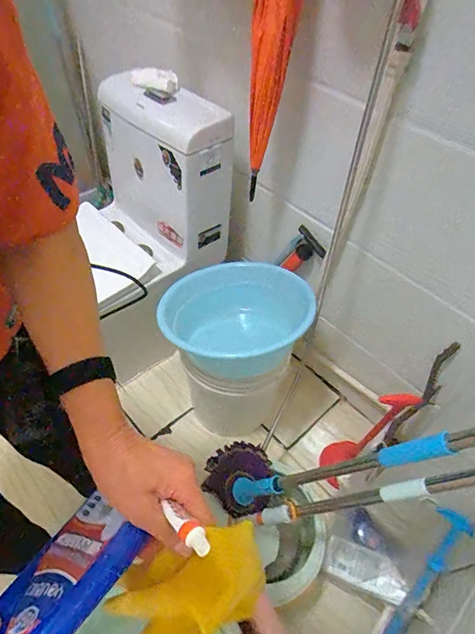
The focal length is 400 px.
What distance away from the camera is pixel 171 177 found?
0.993 m

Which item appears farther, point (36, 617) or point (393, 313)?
point (393, 313)

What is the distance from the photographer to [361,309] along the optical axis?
1.122 meters

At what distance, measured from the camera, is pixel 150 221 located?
1186mm

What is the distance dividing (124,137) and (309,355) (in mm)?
882

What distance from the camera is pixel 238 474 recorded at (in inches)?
36.41

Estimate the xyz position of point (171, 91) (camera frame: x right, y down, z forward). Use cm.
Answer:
(-16.8, -57.3, 100.6)

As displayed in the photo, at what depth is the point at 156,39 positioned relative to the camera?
94.6 centimetres

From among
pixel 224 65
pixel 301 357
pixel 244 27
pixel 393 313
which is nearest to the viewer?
pixel 244 27

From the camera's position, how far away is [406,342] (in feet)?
3.487

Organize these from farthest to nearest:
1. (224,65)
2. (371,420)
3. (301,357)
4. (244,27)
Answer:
(301,357) > (371,420) > (224,65) > (244,27)

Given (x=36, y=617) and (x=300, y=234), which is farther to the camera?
(x=300, y=234)

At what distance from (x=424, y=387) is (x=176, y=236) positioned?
0.800m

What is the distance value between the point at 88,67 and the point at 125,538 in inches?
44.37

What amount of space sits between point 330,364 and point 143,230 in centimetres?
74.3

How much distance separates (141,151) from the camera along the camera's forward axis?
3.445ft

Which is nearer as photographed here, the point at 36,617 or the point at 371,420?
the point at 36,617

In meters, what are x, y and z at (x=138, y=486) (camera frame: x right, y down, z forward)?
(-0.085, 0.145, 0.338)

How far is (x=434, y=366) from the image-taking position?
3.347 feet

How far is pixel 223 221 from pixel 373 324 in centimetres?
51.7

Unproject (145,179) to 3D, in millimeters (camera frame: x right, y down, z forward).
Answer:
(-252, -378, 1092)

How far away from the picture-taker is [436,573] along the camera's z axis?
870 mm

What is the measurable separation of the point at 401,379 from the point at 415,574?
1.527ft
